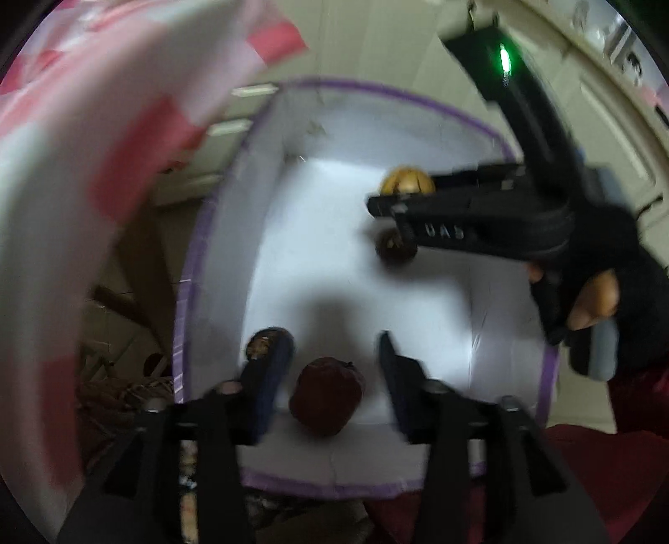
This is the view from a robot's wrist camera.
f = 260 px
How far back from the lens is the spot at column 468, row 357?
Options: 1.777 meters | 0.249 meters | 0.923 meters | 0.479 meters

0.249 meters

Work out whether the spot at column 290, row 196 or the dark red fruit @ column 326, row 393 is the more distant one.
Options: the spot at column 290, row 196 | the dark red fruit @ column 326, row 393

the spot at column 290, row 196

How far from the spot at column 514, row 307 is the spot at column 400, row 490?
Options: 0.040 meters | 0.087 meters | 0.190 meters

0.190 meters

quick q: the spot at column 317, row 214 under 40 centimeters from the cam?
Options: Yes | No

Yes

